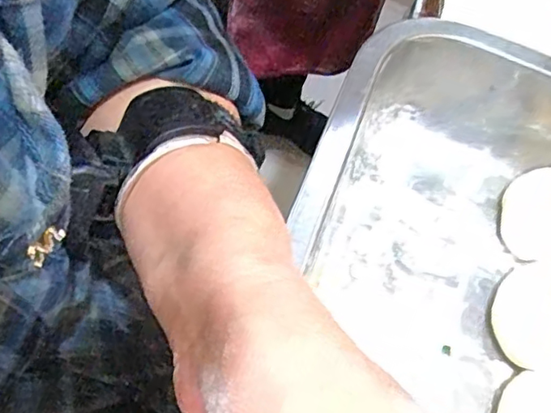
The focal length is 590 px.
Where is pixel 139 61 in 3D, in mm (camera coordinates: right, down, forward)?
(-59, -63, 250)

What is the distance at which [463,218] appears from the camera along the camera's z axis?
339mm

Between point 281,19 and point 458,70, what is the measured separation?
49.1 centimetres

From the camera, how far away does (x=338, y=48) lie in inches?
32.46

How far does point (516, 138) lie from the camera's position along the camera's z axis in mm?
342

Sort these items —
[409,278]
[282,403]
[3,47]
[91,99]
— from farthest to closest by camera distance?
[409,278], [91,99], [3,47], [282,403]

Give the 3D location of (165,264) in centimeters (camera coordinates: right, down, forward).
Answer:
(-3.7, 2.0, 19.9)

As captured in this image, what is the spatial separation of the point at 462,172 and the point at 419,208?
0.036 m

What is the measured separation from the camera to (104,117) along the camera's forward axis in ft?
0.821

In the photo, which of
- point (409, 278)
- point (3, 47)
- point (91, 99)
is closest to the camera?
point (3, 47)

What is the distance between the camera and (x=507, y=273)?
0.327 meters

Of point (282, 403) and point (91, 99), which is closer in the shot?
point (282, 403)

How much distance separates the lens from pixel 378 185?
33.5cm

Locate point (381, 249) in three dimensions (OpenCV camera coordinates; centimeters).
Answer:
(5.6, 2.2, 32.2)

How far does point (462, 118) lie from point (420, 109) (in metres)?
0.023

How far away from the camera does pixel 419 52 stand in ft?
1.036

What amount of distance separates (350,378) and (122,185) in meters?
0.121

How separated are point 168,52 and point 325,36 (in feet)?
1.904

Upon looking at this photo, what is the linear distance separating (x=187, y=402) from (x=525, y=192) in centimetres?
23.9

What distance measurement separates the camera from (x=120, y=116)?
0.828 ft

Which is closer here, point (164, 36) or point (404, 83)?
point (164, 36)

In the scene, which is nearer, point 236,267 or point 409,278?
point 236,267

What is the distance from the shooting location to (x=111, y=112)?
250mm
